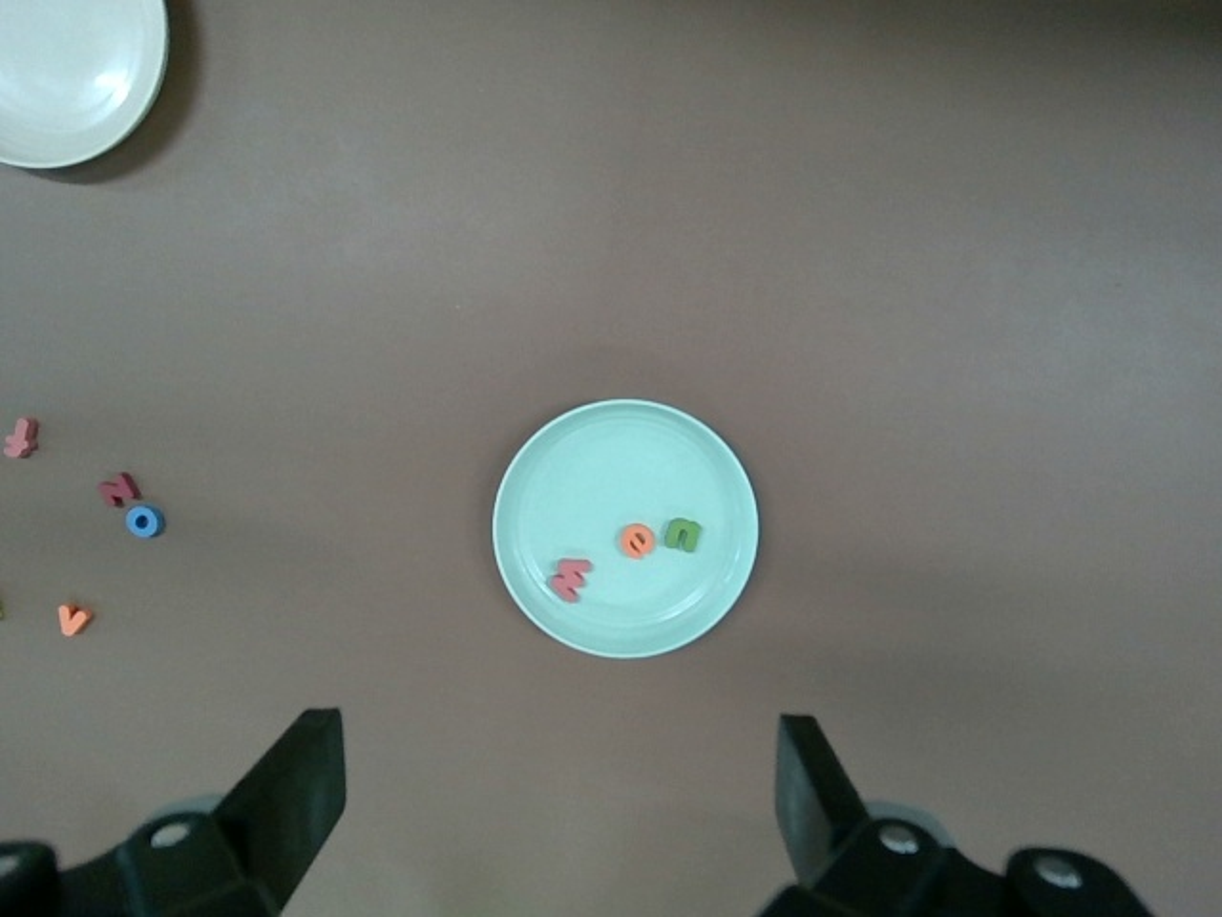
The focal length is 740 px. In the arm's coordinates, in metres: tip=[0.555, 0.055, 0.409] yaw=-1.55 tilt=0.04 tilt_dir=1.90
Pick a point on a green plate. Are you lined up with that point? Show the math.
Green plate: pixel (611, 469)
Where the gripper would land: (615, 472)
Error right in the image ≈ -0.002 m
Error up in the image ≈ 0.002 m
Image right, in the arm's axes = (cos(yaw), sin(yaw)) = (cos(-1.55), sin(-1.55)) = (0.021, -1.000)
Image up, in the arm's axes = (-sin(yaw), cos(yaw)) = (1.000, 0.021)
Move = error right × image right + error up × image up = -0.002 × (0.021, -1.000) + 0.002 × (1.000, 0.021) = (0.002, 0.002) m
New position = tip + move = (0.555, 0.055) + (0.002, 0.002) = (0.557, 0.057) m
Length of the move = √(0.002² + 0.002²) = 0.003 m
Lined up (within 0.02 m)? 0.003 < 0.02, so yes
